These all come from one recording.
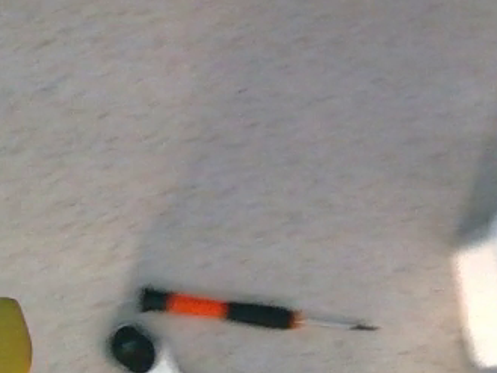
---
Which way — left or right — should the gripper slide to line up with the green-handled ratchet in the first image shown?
left
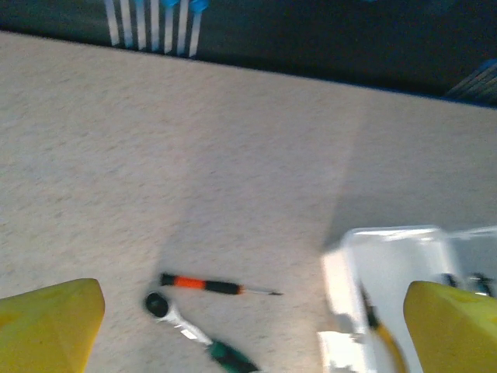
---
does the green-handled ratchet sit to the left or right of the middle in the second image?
left
